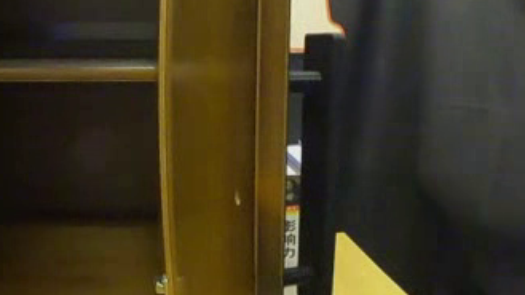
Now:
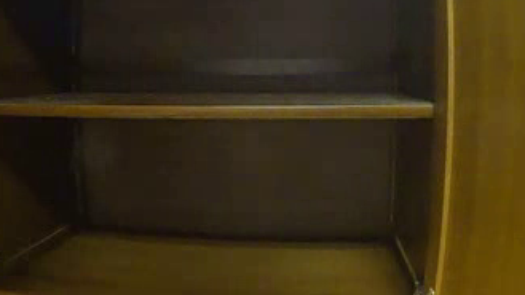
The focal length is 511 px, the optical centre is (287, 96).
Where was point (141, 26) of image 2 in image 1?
out of view
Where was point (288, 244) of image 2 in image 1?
[56, 223]
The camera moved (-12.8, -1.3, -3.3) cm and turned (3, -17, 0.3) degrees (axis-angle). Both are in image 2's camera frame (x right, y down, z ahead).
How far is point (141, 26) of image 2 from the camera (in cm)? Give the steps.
In image 1: out of view, so can't triangulate
Estimated depth: about 76.2 cm
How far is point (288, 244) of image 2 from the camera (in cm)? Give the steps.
In image 1: (56, 223)
Lens distortion: too large to triangulate
Estimated depth: about 77.1 cm
